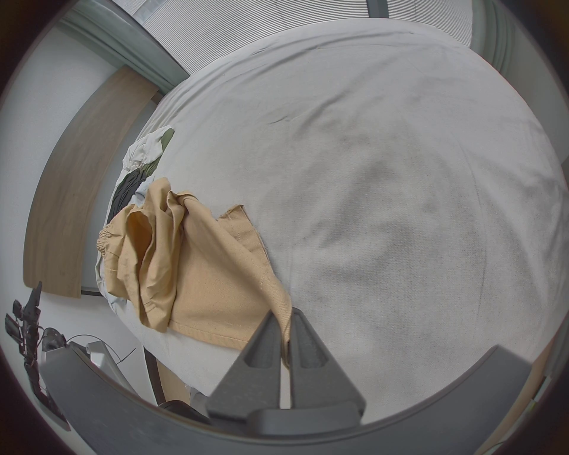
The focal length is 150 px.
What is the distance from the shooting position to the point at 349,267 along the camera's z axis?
13.3 centimetres

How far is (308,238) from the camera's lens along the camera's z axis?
15.6cm

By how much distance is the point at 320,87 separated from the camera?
206 mm

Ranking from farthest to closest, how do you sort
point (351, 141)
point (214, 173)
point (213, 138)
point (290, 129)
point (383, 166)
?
1. point (213, 138)
2. point (214, 173)
3. point (290, 129)
4. point (351, 141)
5. point (383, 166)

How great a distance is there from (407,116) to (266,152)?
7.99 inches

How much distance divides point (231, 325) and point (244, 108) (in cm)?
36.8

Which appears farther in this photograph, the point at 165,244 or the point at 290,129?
the point at 290,129

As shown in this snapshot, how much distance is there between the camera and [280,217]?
17.4 cm

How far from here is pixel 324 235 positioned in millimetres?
150

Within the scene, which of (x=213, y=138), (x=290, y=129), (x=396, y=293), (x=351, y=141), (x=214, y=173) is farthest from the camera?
(x=213, y=138)

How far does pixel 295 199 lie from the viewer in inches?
6.77

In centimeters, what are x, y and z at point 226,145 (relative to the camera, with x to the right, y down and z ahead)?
(-10.5, -14.9, 24.7)

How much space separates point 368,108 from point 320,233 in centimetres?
19.1

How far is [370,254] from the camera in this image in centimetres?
12.8

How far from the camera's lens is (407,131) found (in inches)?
5.38

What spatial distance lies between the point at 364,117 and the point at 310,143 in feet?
0.277

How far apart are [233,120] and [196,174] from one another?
0.132 meters

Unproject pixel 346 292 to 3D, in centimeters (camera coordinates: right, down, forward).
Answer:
(5.7, 5.9, 12.9)

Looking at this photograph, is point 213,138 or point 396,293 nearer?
point 396,293

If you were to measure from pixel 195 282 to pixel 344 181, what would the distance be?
21.8cm

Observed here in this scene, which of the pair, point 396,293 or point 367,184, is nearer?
point 396,293

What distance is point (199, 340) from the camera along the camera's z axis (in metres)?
0.168

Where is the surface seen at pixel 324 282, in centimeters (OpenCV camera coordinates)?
(3.8, 5.2, 13.9)
